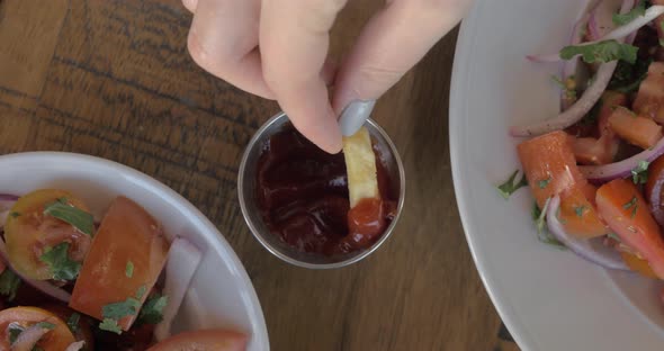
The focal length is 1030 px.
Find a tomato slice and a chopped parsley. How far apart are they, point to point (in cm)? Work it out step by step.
Tomato slice: at (115, 259), depth ≈ 37.0 cm
Chopped parsley: at (601, 52), depth ≈ 39.5 cm
Gap in the image plane ≈ 19.7 cm
Depth gap = 39.5 - 37.0 = 2.5 cm
Straight-line distance = √(gap in the image plane² + depth gap²) = √(19.7² + 2.5²) = 19.9 cm
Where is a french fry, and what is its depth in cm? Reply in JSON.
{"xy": [360, 167], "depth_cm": 37.4}
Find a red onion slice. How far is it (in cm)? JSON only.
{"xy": [574, 109], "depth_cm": 40.3}
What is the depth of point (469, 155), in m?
0.392
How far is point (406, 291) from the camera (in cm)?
40.8
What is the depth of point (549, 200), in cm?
38.8
